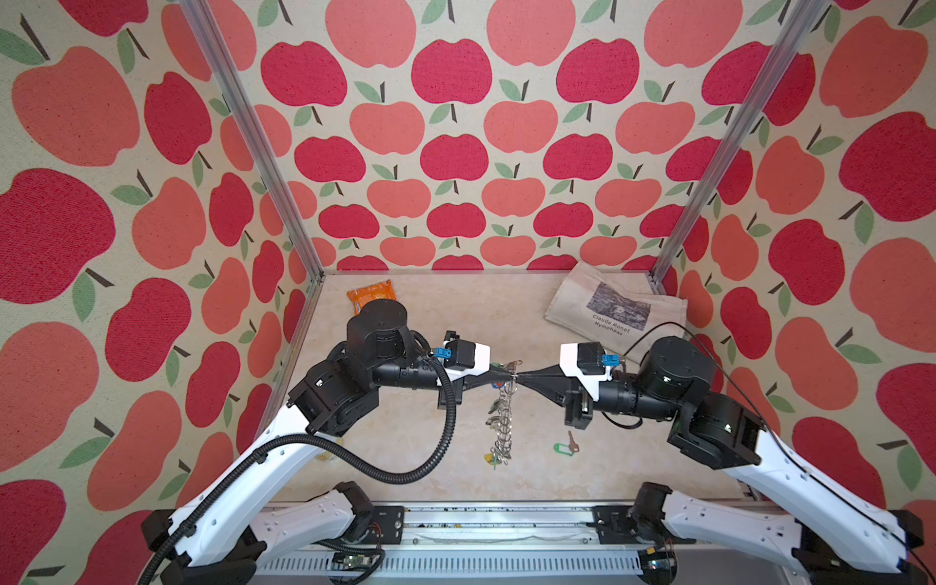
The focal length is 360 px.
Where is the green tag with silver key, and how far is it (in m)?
(569, 449), 0.850 m
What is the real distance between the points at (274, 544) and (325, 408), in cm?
23.6
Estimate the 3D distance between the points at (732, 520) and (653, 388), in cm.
32.6
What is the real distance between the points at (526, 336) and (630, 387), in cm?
61.3
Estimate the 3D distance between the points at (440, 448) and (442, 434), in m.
0.01
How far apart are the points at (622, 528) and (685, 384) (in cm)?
50.6
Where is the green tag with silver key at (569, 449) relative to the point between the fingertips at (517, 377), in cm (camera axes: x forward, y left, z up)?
33.6, -17.1, -24.0
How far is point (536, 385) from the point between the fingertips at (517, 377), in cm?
2.9
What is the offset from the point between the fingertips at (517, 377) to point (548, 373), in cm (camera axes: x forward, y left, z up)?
-2.6, -3.8, 1.0
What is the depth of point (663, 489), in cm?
66.3
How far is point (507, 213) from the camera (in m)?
1.12
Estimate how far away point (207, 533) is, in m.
0.38
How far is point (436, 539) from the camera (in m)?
0.74
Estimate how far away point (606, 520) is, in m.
0.75
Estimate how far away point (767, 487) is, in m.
0.43
